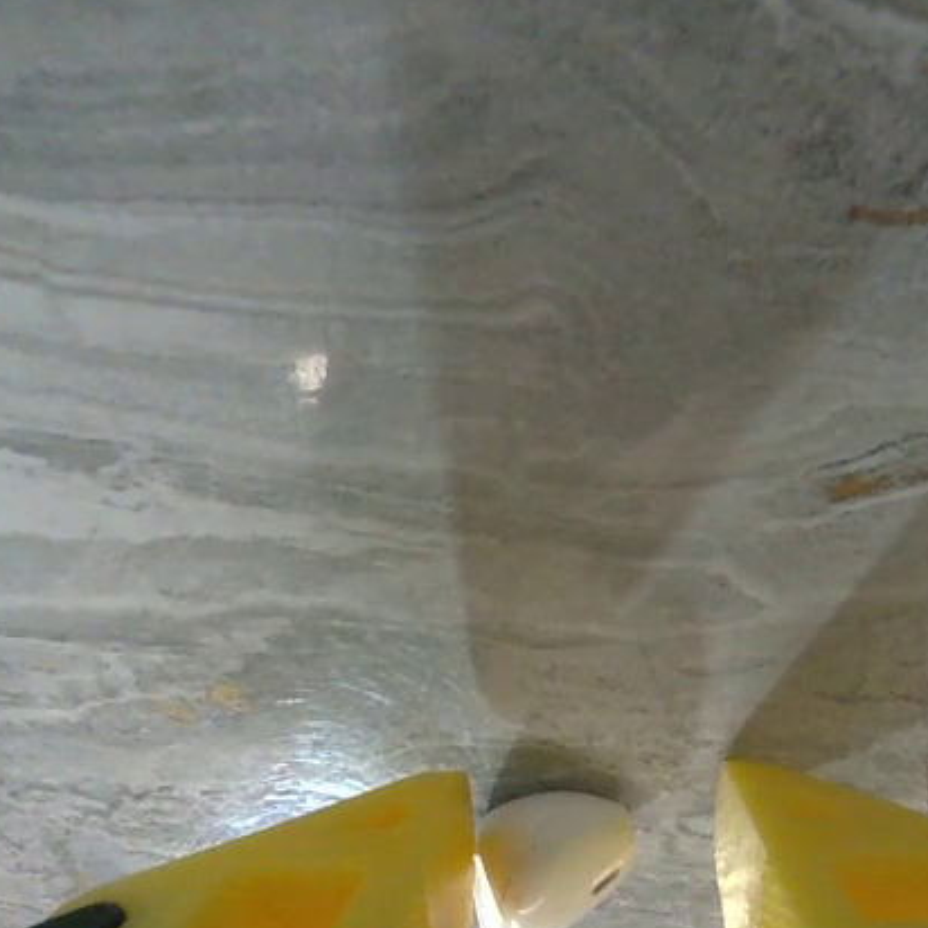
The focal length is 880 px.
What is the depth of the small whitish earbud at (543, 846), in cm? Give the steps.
Real size ≈ 1.4 cm
Edge pixels: (525, 799), (574, 925)
Size in pixels = sqrt((574 - 525)^2 + (925 - 799)^2) = 135 px
Distance from the camera = focal length * real size / size in pixels = 880 * 1.4 / 135 = 9.1 cm
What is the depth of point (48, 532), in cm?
8.0
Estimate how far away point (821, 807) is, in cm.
7.9
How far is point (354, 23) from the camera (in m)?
0.051
